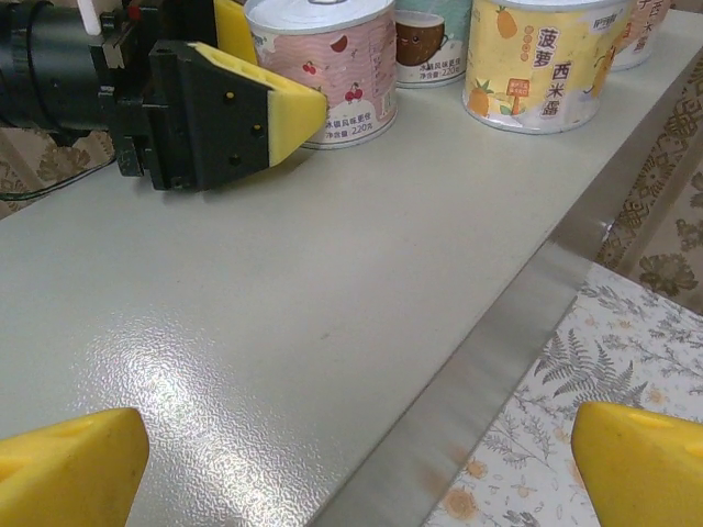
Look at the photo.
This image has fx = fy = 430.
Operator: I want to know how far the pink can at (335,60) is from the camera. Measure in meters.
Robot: 0.196 metres
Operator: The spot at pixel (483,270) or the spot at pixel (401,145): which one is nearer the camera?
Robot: The spot at pixel (483,270)
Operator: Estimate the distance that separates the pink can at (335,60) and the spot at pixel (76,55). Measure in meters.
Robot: 0.115 metres
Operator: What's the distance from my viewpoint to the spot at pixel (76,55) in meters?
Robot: 0.188 metres
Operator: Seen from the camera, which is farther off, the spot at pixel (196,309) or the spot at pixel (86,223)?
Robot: The spot at pixel (86,223)
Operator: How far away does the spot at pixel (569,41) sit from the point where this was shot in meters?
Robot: 0.190 metres
